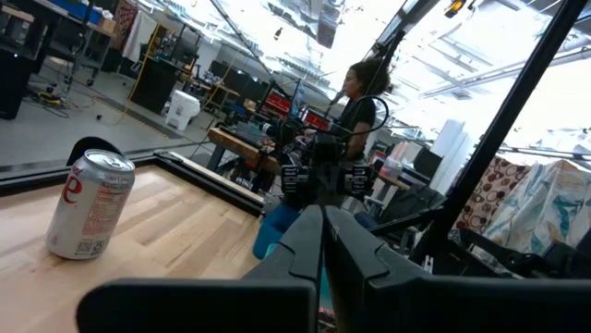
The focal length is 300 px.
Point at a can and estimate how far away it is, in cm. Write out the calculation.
Position in the image: (102, 178)
Edges: (68, 257), (112, 152)
Size in pixels = √((112 - 68)² + (257 - 152)²) = 114 px
Actual size ≈ 13.0 cm
Depth = focal length × actual size / size in pixels = 300 × 13.0 / 114 = 34.2 cm
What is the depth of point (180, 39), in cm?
511.2
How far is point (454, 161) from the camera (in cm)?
438.7
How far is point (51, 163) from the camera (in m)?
2.273
